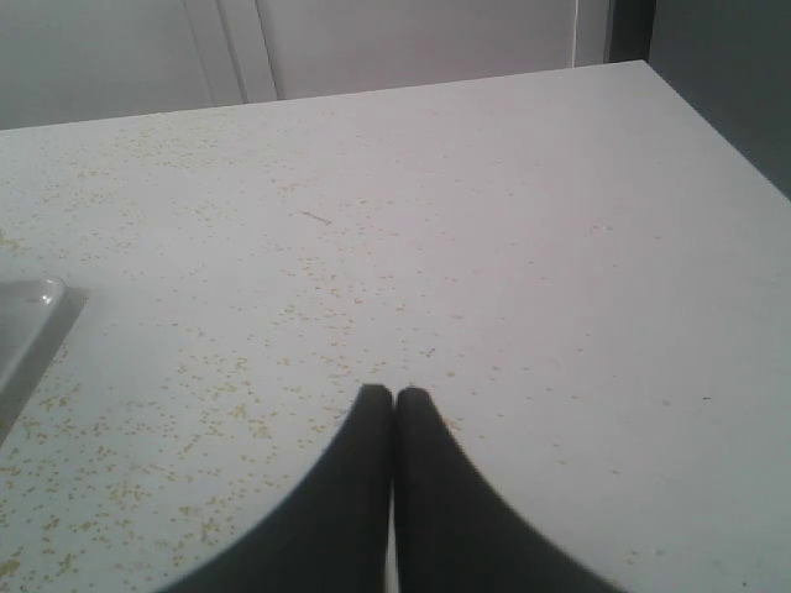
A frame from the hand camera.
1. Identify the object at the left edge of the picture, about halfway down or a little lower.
It is part of a shallow, light grey tray-like object with a raised rim and a rounded corner.
2. What left-right shift would put the TCP in line with the tray at [31, 302]? Use a full sentence.
To be in line with the tray at [31, 302], the fingertips should slide 24.2 centimeters left.
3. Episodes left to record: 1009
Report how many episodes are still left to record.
1009 episodes
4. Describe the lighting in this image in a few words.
Dim, soft and fairly even
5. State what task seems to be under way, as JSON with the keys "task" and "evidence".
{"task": "unclear", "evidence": "The gripper is over a mostly bare, speckled white surface and isn't visibly holding anything."}
